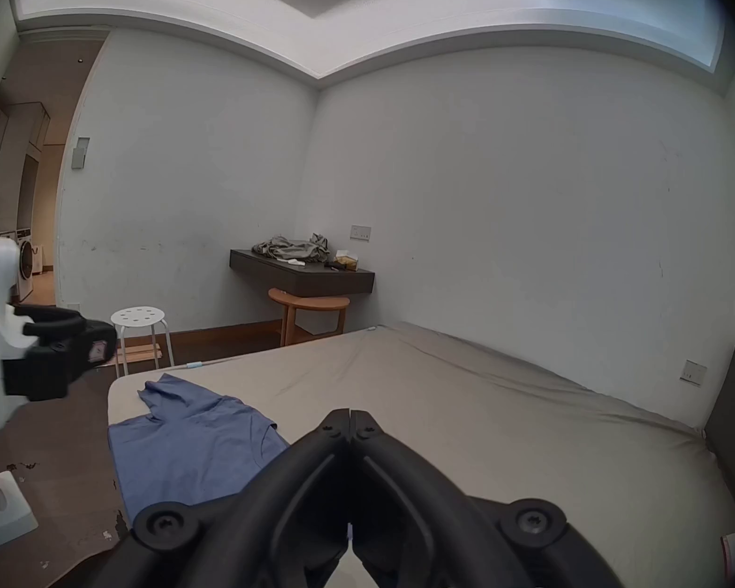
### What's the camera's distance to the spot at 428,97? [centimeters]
142.1 centimeters from the camera.

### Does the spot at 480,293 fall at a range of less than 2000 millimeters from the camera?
yes

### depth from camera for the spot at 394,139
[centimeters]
Close to 160.8 centimeters.

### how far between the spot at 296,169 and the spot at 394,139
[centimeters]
The distance is about 95.4 centimeters.

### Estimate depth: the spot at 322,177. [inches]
Roughly 80.2 inches.

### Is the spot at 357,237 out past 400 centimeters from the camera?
no

